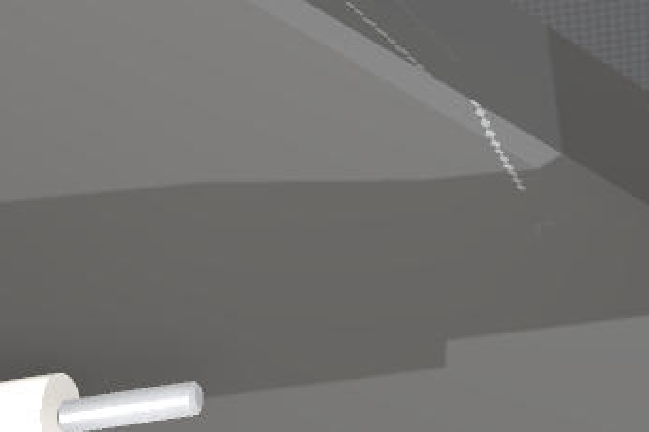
Query: How far away from the fingertips is the plug, in inches?
Result: 1.8
Query: Quick sanity check: is the surface at (390,277) closer than 1 inch to the end effector tips?
Result: yep
Query: If the gripper moves 0.7 inches in the direction it points, is it still short of the surface at (553,338), or not?
Result: nope
Query: How far do I shift left or right to line up with the surface at (553,338), in inches?
Result: right: 1.1
